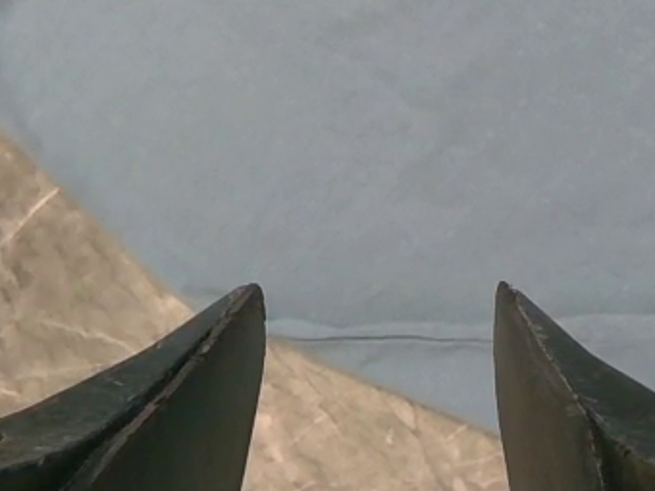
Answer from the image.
### depth of the hem located at column 542, row 332
Report lengths in centimetres. A rough figure will do. Reply in plain English.
About 11 centimetres.

### I want to know how far the spot at column 178, row 91 is from the camera. Report lengths in centimetres. A rough figure will do. Reply in plain English.
Close to 36 centimetres.

### What's the camera's distance to the spot at column 99, row 31, in centimetres? A rough figure will do. Reply in plain English.
38 centimetres or so.

